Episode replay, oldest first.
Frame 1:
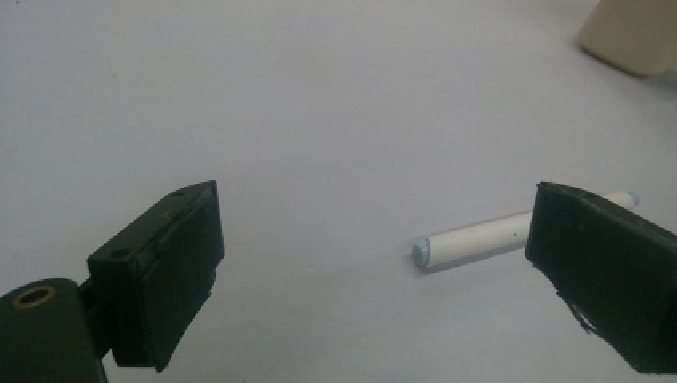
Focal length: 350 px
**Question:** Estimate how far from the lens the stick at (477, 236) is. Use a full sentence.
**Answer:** The range from the camera to the stick at (477, 236) is 16.5 centimetres.

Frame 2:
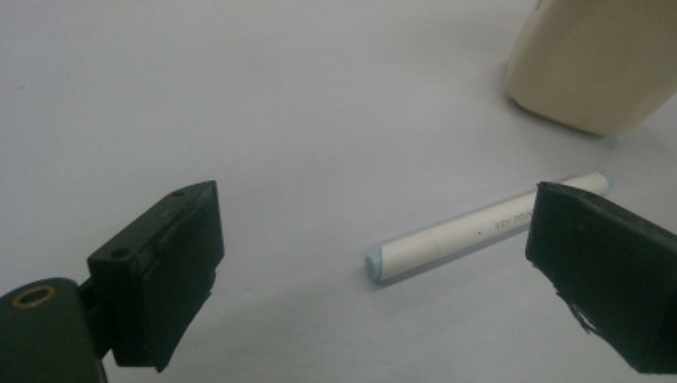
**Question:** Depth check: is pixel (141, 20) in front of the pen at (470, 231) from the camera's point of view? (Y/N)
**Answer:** N

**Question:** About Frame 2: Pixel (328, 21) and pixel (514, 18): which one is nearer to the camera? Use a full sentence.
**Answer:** Of the two, pixel (328, 21) and pixel (514, 18), the one nearest the camera is pixel (328, 21).

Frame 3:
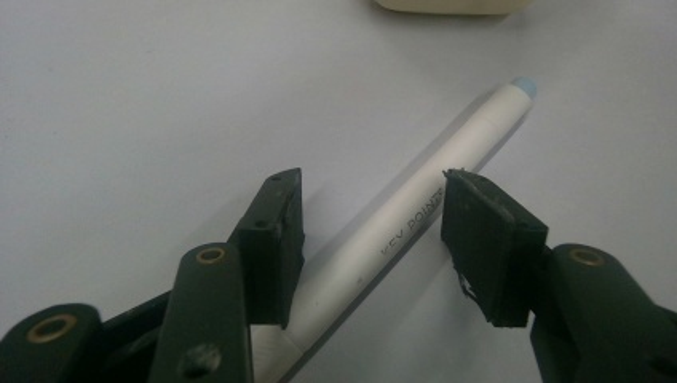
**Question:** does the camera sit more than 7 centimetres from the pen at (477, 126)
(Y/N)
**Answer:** Y

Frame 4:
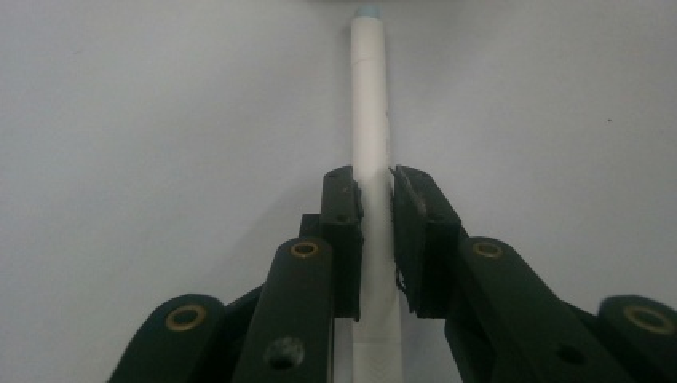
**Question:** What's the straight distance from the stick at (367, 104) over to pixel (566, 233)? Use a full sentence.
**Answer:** The stick at (367, 104) and pixel (566, 233) sit about 7.6 centimetres from each other.

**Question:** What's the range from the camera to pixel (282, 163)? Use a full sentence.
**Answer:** In this image, the depth of pixel (282, 163) is roughly 12.0 centimetres.

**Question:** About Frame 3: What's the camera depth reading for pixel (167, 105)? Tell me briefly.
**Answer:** Pixel (167, 105) is at a depth of 13.1 centimetres.

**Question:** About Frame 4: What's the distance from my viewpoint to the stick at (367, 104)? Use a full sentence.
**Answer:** The z-distance from the camera to the stick at (367, 104) is 10.6 centimetres.

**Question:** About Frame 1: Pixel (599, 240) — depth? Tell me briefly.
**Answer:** Pixel (599, 240) has a depth from the camera of 7.3 centimetres.

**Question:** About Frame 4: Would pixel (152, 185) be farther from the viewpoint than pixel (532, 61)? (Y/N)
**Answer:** N

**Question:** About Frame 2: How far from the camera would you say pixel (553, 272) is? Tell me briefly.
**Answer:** The camera depth at pixel (553, 272) is 8.6 centimetres.

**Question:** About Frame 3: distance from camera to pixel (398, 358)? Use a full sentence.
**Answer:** By my estimate, pixel (398, 358) is 9.5 centimetres from the camera.

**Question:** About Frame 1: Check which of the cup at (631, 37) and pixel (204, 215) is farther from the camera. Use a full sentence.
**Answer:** When the cup at (631, 37) and pixel (204, 215) are compared by camera distance, the farther is the cup at (631, 37).

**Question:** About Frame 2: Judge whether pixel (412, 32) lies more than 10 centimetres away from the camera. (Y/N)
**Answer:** Y

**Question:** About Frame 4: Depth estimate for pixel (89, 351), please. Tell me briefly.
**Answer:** The image puts pixel (89, 351) at a depth of 9.8 centimetres.

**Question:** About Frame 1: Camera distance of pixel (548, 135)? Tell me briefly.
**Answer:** From the lens, pixel (548, 135) is about 24.3 centimetres away.

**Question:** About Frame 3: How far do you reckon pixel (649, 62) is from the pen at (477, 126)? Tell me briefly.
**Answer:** From pixel (649, 62) to the pen at (477, 126) it is 9.5 centimetres.

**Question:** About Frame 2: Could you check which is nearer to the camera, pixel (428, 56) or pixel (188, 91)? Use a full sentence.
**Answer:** Pixel (428, 56) and pixel (188, 91) differ in depth, and the closer of them is pixel (188, 91).

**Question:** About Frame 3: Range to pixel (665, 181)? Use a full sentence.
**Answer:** The estimated depth of pixel (665, 181) from the camera is 12.1 centimetres.

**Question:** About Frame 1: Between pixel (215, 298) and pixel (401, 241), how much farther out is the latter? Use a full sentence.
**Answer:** Along the optical axis, pixel (401, 241) is offset behind pixel (215, 298) by 3.1 centimetres.

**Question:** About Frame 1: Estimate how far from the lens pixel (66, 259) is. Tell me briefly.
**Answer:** The distance from the camera to pixel (66, 259) is 13.8 centimetres.

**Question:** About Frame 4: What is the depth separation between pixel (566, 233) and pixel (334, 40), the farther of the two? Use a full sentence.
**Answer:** Measured from the camera, pixel (334, 40) sits behind pixel (566, 233) by 3.1 centimetres.

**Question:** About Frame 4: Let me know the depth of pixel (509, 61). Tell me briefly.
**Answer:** The distance between the lens and pixel (509, 61) is 13.7 centimetres.

